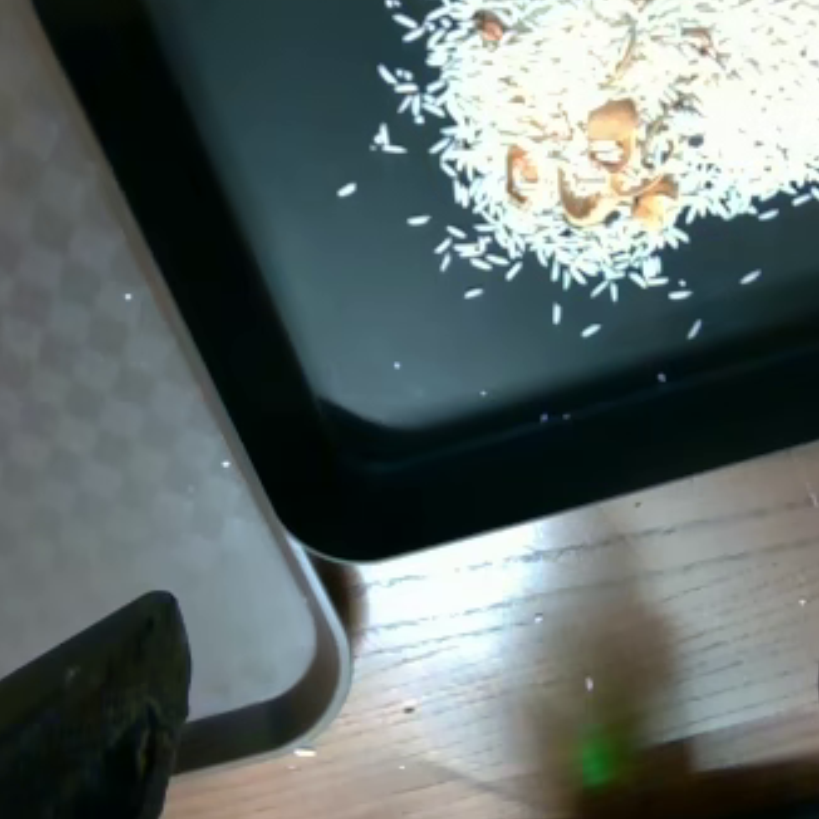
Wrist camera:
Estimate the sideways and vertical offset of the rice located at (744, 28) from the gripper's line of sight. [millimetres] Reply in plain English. Go 66 mm to the right and 64 mm up.
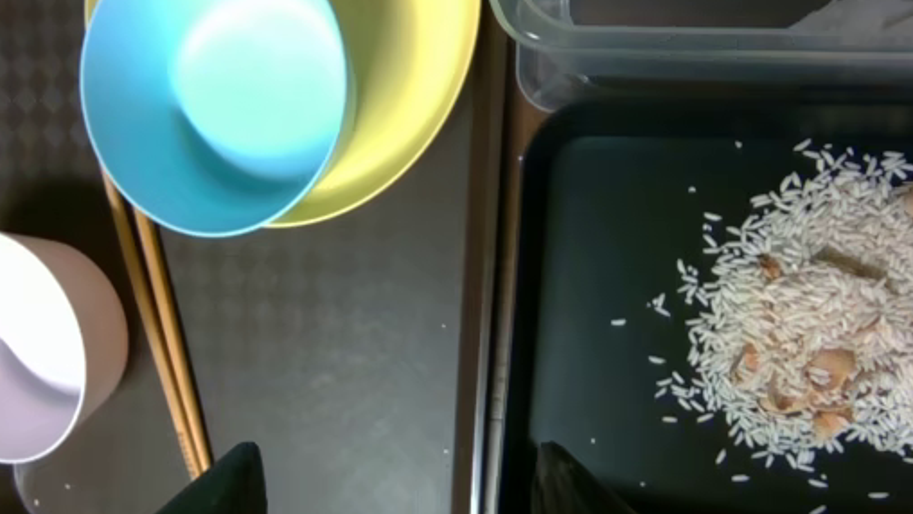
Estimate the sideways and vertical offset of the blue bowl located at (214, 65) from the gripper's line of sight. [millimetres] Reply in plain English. Go 86 mm to the left and 49 mm up.
